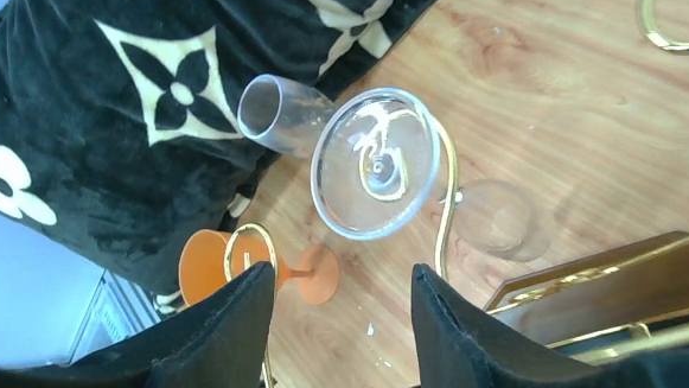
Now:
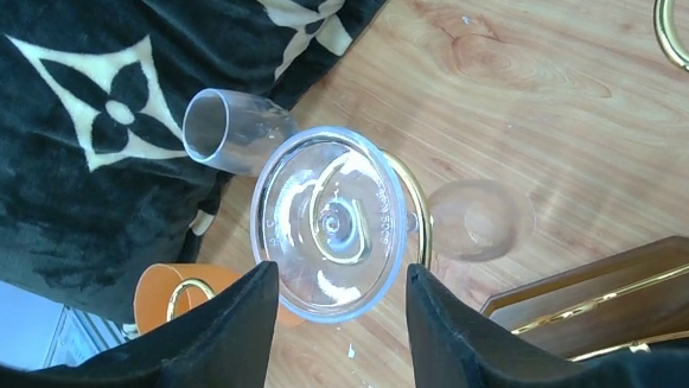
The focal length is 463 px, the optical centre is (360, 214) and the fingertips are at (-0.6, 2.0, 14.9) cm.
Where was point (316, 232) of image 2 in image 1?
[364, 175]
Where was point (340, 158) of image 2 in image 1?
[392, 114]
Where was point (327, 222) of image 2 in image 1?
[374, 166]
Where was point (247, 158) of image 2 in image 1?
[291, 140]
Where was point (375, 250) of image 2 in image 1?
[412, 189]
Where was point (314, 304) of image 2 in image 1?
[360, 231]
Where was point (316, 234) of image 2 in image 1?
[363, 177]
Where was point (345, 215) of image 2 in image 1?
[389, 160]
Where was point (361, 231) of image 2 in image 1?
[401, 173]
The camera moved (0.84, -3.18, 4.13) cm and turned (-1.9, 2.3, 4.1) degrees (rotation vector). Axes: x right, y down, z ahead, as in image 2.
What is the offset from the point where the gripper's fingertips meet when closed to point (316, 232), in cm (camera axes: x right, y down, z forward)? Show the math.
Same point in image 1: (364, 175)
Lens distortion: small
Corrected for the turn = (364, 175) rotated by (1.9, -2.3, -4.1) degrees = (342, 160)
Shift in y = 160 - 232 = -72 px
Pixels from centre = 160 - 214 = -54 px
Depth = (focal length * move down - pixels from centre * move ahead) / shift = (463 * (-3.18) - (-54) * 4.13) / (-72) = (-1472.34 - (-223.02)) / (-72) = -1249.32 / (-72) = 17.4 cm
Right of the camera = (x - centre x) * depth / focal length = (316 - 360) * 17.4 / 463 = -1.7 cm
Down from the camera = (y - centre y) * depth / focal length = (232 - 214) * 17.4 / 463 = 0.7 cm
From the fingertips = (right, down, depth) - fingertips = (-1.7, 0.7, 17.4) - (-0.6, 2.0, 14.9) = (-1.1, -1.3, 2.5) cm
Between the fingers? no
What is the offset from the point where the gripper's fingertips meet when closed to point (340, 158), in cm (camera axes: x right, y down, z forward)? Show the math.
Same point in image 1: (392, 114)
Lens distortion: small
Corrected for the turn = (392, 114) rotated by (1.9, -2.3, -4.1) degrees = (366, 97)
Shift in y = 97 - 158 = -61 px
Pixels from centre = 97 - 214 = -117 px
Depth = (focal length * move down - pixels from centre * move ahead) / shift = (463 * (-3.18) - (-117) * 4.13) / (-61) = (-1472.34 - (-483.21)) / (-61) = -989.13 / (-61) = 16.2 cm
Right of the camera = (x - centre x) * depth / focal length = (340 - 360) * 16.2 / 463 = -0.7 cm
Down from the camera = (y - centre y) * depth / focal length = (158 - 214) * 16.2 / 463 = -2.0 cm
From the fingertips = (right, down, depth) - fingertips = (-0.7, -2.0, 16.2) - (-0.6, 2.0, 14.9) = (-0.1, -4.0, 1.3) cm
Between the fingers? no
